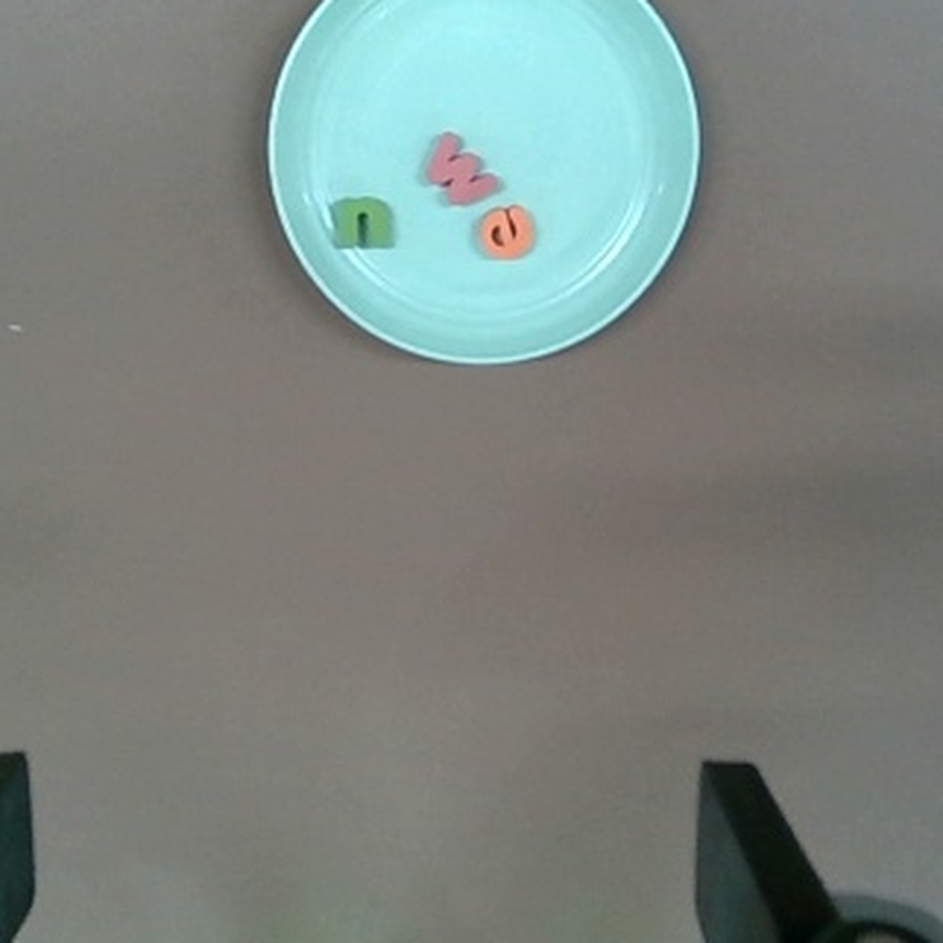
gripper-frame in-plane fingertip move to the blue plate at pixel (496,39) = Right 3.6 centimeters, up 17.2 centimeters.
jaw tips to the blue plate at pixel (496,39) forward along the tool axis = 38.5 centimeters.
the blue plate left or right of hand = Right.
